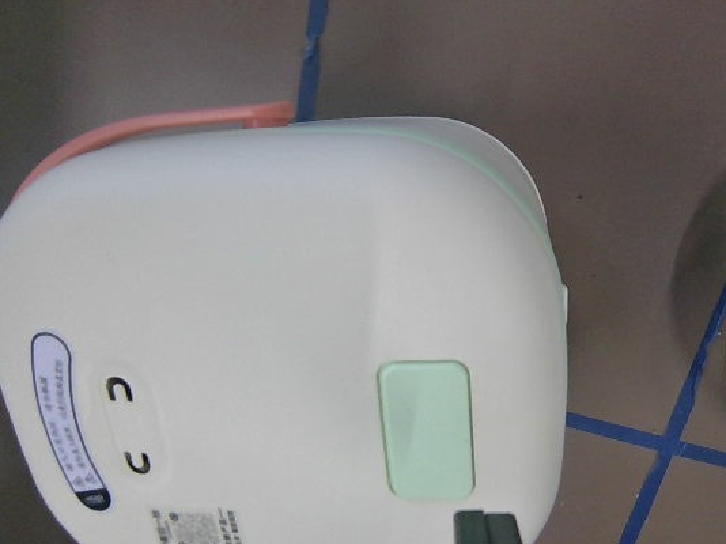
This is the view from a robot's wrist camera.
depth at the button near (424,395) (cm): 17.5
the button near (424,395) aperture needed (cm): 2.5
